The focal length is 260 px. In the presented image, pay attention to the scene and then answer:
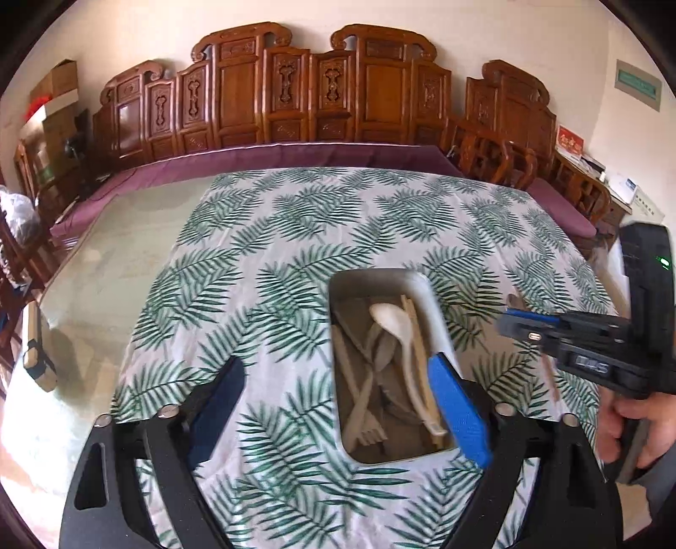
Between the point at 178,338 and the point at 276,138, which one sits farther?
the point at 276,138

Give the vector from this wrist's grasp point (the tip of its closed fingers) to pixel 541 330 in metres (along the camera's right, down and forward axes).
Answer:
(0.149, -0.003, 0.015)

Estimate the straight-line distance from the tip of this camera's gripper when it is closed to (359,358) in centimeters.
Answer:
16.1

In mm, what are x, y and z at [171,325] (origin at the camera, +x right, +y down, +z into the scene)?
(-226, 51, 299)

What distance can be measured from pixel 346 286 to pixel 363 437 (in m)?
0.17

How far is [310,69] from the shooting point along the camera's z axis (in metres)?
0.90

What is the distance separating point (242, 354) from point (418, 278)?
0.747 ft

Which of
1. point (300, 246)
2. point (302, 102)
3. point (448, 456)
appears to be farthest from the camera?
point (302, 102)

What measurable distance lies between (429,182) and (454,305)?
0.40 metres

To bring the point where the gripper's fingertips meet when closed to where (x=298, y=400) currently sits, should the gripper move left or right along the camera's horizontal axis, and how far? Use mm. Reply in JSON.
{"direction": "left", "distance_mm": 40}

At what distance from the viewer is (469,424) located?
78mm

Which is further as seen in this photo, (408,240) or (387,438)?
(408,240)

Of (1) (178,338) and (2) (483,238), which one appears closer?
(1) (178,338)

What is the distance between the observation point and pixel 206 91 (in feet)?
2.94

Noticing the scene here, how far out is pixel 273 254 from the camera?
1.293ft

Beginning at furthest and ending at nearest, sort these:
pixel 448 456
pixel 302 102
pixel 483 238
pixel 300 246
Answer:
pixel 302 102 → pixel 483 238 → pixel 300 246 → pixel 448 456

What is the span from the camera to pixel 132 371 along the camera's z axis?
24.5 cm

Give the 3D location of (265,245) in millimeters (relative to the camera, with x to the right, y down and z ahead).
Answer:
(-117, -69, 408)

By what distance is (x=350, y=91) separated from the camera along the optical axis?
970mm

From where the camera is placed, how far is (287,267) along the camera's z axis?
37.7 cm

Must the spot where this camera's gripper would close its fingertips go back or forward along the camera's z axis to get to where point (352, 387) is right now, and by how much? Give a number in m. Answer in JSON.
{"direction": "forward", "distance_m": 0.128}

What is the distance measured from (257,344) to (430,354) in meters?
0.20

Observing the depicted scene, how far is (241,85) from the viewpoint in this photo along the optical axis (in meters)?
0.91

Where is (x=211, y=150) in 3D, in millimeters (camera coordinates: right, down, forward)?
(-626, -680, 1054)

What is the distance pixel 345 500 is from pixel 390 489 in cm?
4.4

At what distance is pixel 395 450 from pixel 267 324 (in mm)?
207

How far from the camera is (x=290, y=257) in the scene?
391 mm
